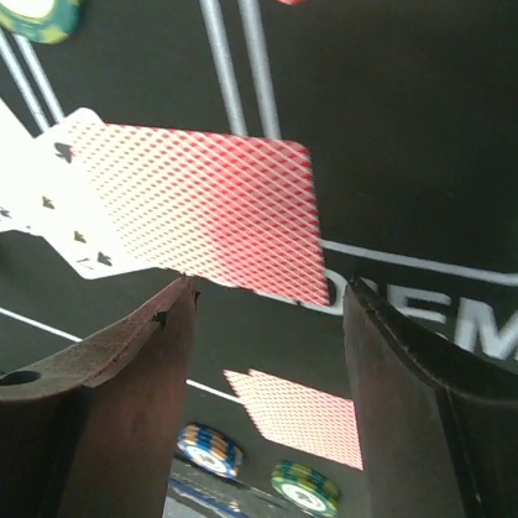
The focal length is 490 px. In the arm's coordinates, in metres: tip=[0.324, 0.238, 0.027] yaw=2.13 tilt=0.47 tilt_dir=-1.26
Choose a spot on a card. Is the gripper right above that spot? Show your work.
Card: at (218, 208)
Spot straight below the gripper: (284, 265)
Offset right in the image ≈ -0.022 m
Offset up in the image ≈ 0.016 m
Image right, in the arm's axes = (cos(yaw), sin(yaw)) = (cos(2.13), sin(2.13)) = (-0.531, 0.848)
Image up, in the arm's axes = (-sin(yaw), cos(yaw)) = (-0.848, -0.531)
Move = offset right · image right + offset up · image up = -0.022 · (-0.531, 0.848) + 0.016 · (-0.848, -0.531) = (-0.002, -0.027) m
Target = tip + move = (0.324, 0.238) + (-0.002, -0.027) = (0.322, 0.211) m
Distance to move = √((-0.002)² + (-0.027)²) = 0.027 m
Lined up (within 0.02 m)? 0.027 ≥ 0.02, so no
